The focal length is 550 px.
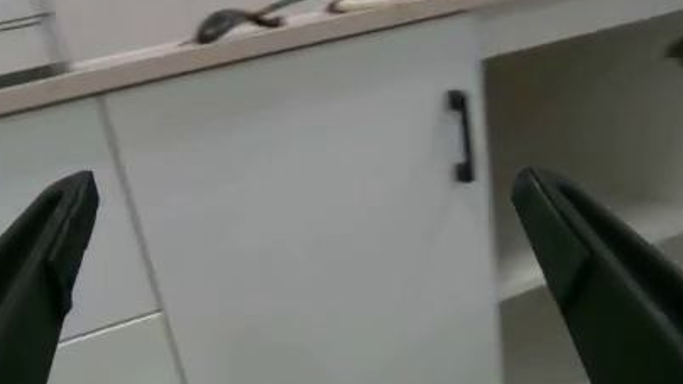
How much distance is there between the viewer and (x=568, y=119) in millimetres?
1047

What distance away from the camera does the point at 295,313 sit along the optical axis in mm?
610

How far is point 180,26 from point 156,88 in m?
0.64

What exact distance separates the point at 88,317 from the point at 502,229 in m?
0.64

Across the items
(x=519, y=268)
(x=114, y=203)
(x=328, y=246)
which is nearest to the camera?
(x=114, y=203)

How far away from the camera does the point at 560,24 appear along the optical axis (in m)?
0.67

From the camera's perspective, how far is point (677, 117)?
0.88 m

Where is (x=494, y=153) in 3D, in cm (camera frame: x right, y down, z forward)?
(31.4, -7.9, 123.2)

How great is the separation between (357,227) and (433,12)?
233 mm

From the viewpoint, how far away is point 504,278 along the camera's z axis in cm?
74.7

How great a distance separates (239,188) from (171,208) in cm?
7.0

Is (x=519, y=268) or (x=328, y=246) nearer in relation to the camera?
(x=328, y=246)

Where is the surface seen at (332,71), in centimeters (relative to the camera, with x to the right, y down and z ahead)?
(-1.2, -11.9, 56.8)

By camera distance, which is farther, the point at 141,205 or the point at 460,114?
the point at 460,114

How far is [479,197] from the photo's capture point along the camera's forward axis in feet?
2.23

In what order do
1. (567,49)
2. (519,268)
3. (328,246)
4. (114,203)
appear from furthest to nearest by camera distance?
(567,49) > (519,268) > (328,246) > (114,203)

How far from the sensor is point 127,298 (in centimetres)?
52.7

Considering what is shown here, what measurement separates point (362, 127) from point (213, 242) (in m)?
0.20

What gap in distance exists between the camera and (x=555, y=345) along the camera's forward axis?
1.05 metres

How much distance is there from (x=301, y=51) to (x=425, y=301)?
32.9 centimetres

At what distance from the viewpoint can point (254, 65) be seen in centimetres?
53.1

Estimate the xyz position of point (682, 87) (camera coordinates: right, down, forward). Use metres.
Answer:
(0.470, -0.144, 0.857)
